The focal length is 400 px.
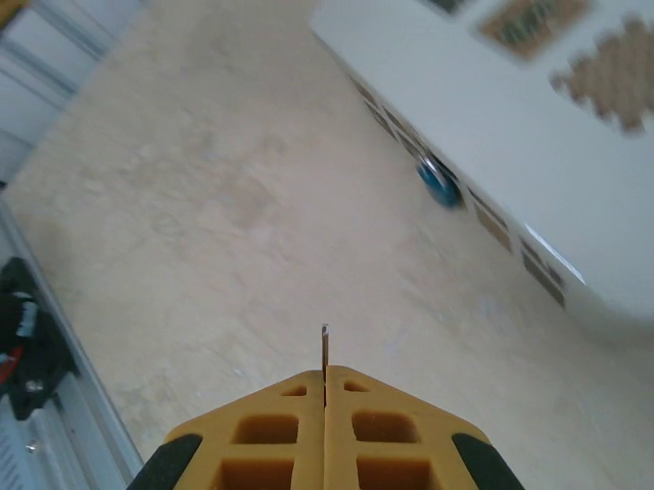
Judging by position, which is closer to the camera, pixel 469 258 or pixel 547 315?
pixel 547 315

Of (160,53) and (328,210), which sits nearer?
(328,210)

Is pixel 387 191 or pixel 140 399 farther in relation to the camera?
pixel 140 399

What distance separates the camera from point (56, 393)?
359mm

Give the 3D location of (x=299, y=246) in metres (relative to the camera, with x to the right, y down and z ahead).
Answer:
(-0.021, 0.002, 0.293)

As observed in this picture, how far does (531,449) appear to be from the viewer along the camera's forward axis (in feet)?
0.62

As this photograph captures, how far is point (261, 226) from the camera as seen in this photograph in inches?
12.50

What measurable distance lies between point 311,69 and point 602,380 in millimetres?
312

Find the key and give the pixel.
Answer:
(324, 352)

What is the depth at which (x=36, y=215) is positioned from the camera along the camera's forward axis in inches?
19.50

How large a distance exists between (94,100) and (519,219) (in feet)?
1.89

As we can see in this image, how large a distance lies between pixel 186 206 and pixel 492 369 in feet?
0.94

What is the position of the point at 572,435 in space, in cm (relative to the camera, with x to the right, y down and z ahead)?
(11.3, 8.9, 18.4)

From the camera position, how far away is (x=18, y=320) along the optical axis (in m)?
0.39

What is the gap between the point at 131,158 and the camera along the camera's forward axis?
17.35 inches

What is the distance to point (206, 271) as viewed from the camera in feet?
1.07

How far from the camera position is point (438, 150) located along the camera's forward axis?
17.3 cm

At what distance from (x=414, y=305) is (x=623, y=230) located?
126mm
